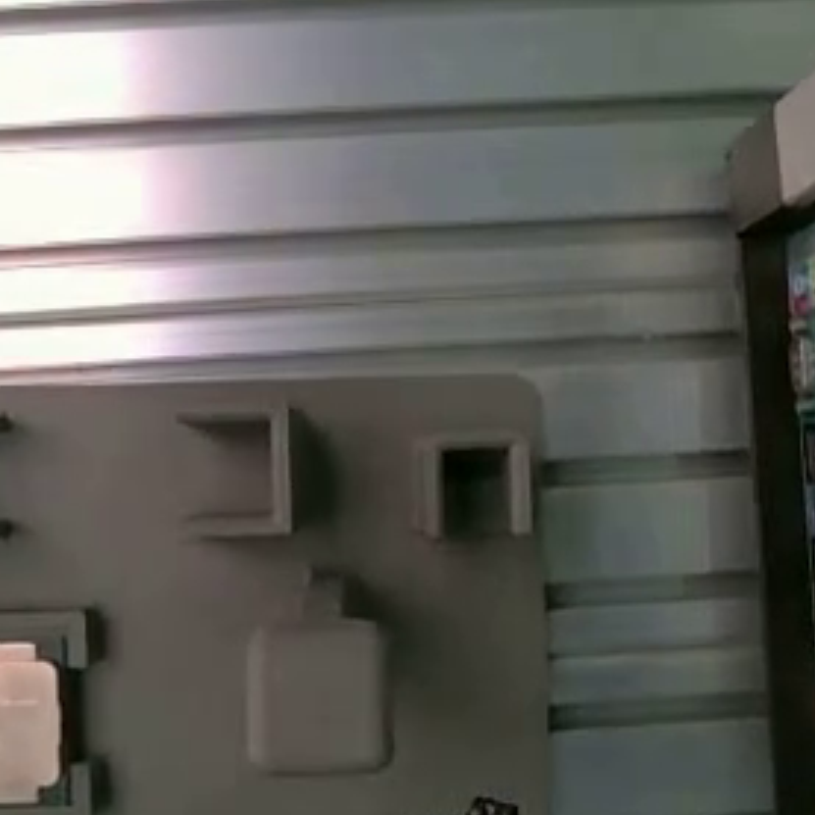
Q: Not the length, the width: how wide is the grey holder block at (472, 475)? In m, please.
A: 0.03
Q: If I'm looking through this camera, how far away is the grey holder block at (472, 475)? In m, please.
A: 0.36
